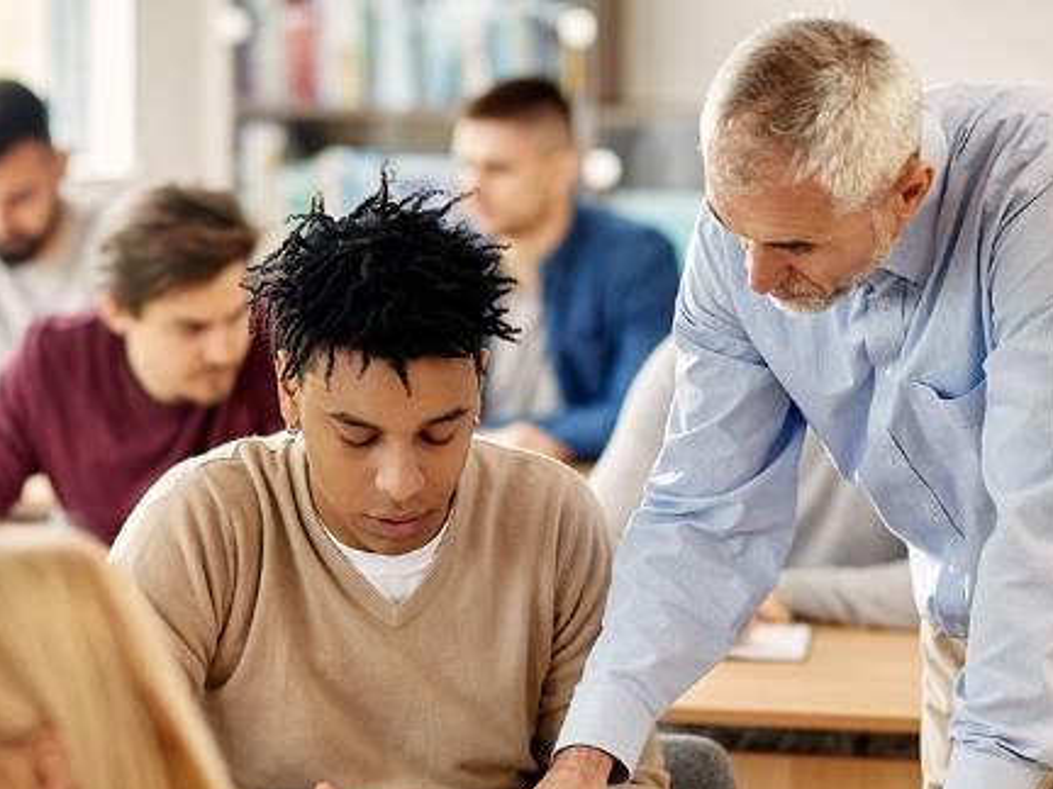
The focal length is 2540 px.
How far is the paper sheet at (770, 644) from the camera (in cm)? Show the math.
Edge pixels: (730, 650), (809, 652)
True size ≈ 11.2 cm
Apparent size = √((809 − 730)² + (652 − 650)²) = 79 px
Distance from the camera = focal length × true size ÷ apparent size = 2540 × 11.2 ÷ 79 = 360.1 cm
